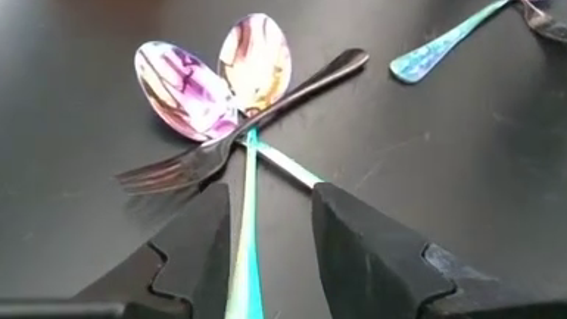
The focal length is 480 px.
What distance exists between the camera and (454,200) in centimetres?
25.5

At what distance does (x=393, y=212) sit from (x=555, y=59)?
177 mm

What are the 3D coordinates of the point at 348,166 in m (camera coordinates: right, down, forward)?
(0.033, 0.003, 0.258)

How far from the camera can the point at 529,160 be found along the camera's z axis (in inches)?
10.90

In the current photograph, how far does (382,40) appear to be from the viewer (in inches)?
12.63

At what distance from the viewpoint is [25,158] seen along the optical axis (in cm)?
23.6

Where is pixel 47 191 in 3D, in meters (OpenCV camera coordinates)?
(-0.117, 0.016, 0.226)

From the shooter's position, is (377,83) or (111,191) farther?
(377,83)

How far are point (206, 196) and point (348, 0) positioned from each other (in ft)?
0.924

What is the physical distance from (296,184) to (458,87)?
12.8cm

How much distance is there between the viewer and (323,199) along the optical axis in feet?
0.326

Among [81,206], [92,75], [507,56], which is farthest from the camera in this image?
[507,56]

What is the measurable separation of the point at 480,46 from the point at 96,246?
0.890 feet

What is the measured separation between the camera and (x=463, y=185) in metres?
0.261

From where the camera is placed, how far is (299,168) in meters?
0.250

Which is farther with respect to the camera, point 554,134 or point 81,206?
point 554,134

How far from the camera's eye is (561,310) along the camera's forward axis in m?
0.042
